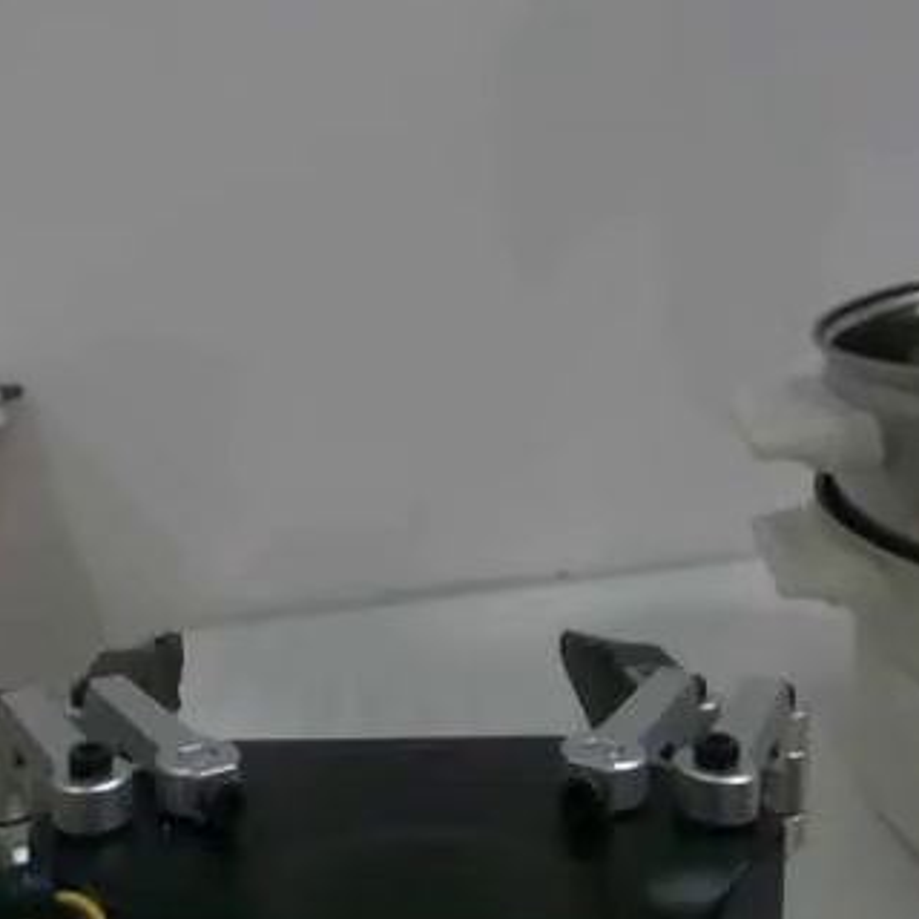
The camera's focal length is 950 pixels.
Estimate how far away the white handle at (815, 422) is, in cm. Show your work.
Physical span ~ 5.8 cm
Edges: (737, 406), (880, 437)
Span in the image = sqrt((880 - 737)**2 + (437 - 406)**2) = 146 px
Distance = focal length * physical span / span in the image = 950 * 5.8 / 146 = 37.7 cm
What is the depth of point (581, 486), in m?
0.715
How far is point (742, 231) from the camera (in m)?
0.659
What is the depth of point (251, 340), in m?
0.715
